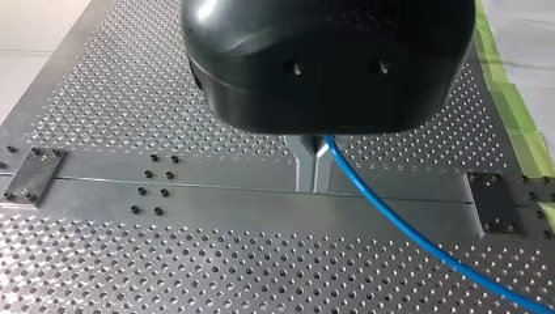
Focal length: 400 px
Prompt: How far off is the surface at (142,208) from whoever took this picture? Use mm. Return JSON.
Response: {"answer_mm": 522}

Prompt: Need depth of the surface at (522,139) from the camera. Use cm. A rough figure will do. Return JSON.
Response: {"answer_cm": 61}

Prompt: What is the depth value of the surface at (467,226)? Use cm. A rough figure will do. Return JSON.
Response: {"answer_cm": 51}

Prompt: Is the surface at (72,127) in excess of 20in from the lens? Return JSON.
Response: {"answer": true}

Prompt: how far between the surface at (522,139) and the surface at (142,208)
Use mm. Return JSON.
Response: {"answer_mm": 569}

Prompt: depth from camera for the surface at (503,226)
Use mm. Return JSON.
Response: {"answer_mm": 508}

